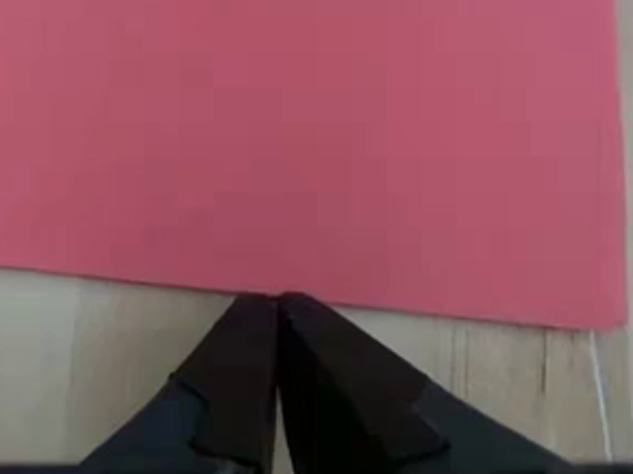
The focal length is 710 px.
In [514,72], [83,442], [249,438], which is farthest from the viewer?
[514,72]

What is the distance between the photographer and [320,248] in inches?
4.13

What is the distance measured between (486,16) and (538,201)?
3.1cm

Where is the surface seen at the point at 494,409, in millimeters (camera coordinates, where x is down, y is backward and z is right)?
(25, -107, 25)

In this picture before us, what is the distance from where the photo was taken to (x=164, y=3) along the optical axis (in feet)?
0.343

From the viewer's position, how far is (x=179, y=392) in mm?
71

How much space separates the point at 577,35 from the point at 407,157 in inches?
1.42

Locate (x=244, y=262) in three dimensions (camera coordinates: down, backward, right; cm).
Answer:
(0.4, -10.2, -1.1)

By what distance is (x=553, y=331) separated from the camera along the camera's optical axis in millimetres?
111

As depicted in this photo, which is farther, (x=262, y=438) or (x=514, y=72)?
(x=514, y=72)

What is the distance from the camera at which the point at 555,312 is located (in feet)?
0.364

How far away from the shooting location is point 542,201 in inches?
4.46

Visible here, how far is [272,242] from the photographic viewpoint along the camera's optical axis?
10.3cm

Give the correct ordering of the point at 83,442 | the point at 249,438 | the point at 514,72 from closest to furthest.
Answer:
the point at 249,438
the point at 83,442
the point at 514,72

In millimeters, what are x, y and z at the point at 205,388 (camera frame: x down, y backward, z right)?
(15, -72, -12)

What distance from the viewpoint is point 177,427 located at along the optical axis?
0.208 feet

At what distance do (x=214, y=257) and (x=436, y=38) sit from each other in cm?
5.0

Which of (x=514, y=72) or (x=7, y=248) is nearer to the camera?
(x=7, y=248)

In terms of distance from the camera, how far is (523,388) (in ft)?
0.356

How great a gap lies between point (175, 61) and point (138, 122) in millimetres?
11

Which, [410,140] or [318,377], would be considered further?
[410,140]
